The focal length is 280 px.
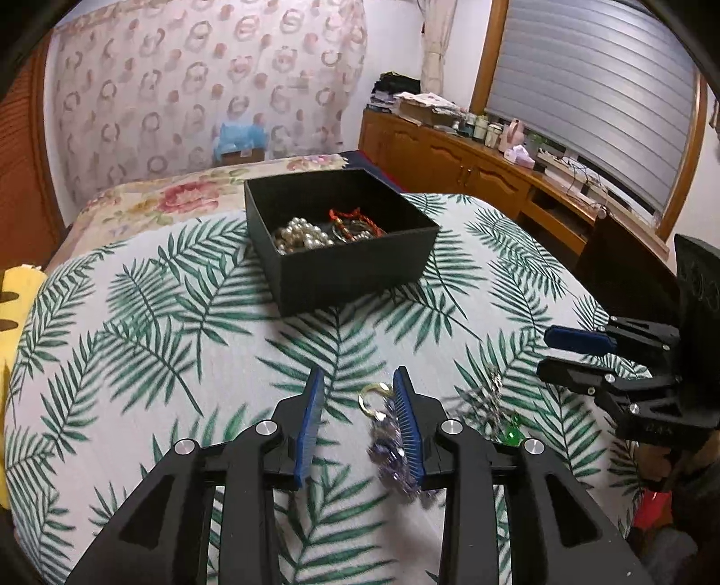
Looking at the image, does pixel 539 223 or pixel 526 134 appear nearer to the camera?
pixel 539 223

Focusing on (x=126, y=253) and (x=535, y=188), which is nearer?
(x=126, y=253)

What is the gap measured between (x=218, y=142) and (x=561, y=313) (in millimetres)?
2091

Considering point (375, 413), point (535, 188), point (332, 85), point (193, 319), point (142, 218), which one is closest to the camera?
point (375, 413)

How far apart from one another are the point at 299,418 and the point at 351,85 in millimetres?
2319

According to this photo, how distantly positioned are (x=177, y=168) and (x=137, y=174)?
1.028ft

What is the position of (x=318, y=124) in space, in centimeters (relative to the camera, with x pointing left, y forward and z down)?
(31.0, 175.7, -137.4)

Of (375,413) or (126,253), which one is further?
(126,253)

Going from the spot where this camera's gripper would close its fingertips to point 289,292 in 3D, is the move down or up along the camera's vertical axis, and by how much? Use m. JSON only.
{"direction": "up", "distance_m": 0.044}

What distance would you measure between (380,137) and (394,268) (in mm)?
2039

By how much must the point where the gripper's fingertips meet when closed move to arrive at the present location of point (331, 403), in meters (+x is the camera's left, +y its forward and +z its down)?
(0.016, 0.024, 0.022)

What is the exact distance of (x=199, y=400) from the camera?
0.454 ft

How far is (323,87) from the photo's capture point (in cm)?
154.6

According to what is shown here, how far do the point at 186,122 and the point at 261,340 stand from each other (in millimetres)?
1995

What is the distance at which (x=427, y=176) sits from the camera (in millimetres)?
1558

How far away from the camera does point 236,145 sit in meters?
1.508

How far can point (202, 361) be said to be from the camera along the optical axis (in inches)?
6.15

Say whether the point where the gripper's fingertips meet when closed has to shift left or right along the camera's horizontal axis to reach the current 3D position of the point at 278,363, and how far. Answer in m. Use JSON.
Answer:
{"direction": "left", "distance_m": 0.051}

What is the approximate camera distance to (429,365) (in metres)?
0.184

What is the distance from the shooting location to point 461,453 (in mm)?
65

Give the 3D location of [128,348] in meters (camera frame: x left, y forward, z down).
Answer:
(0.167, 0.147, 0.031)

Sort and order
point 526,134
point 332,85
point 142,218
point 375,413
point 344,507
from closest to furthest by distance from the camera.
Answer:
point 344,507, point 375,413, point 142,218, point 526,134, point 332,85

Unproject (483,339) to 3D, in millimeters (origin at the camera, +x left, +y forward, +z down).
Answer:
(-99, 207, 27)

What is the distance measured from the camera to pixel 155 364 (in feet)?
0.479

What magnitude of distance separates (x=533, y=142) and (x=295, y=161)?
1.349m

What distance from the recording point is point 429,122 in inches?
55.63

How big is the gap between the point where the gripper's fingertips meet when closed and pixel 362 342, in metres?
0.059
